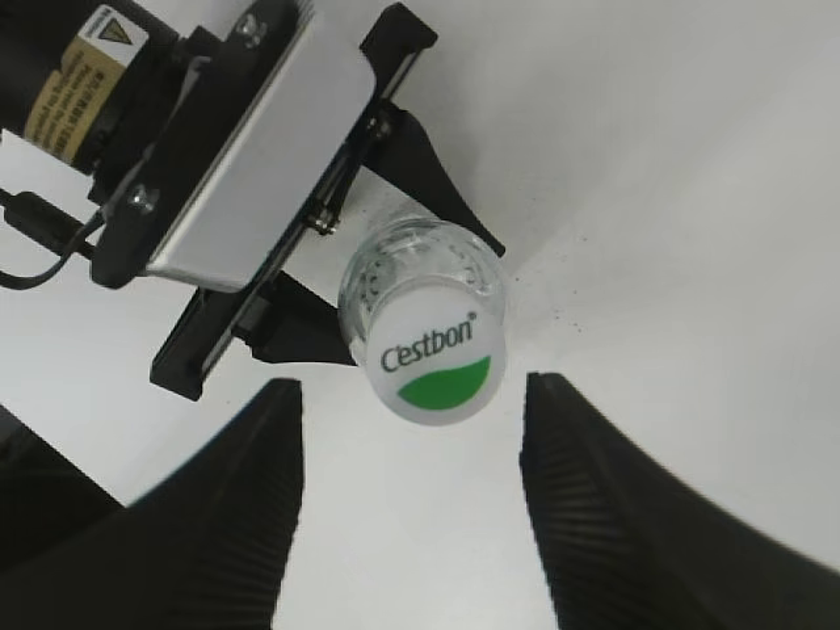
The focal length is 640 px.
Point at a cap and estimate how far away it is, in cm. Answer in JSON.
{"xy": [436, 364], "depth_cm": 13.7}
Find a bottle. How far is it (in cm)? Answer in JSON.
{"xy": [421, 301], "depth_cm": 13.6}
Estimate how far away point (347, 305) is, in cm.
20.5
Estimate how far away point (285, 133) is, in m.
0.14
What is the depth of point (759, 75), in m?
0.30
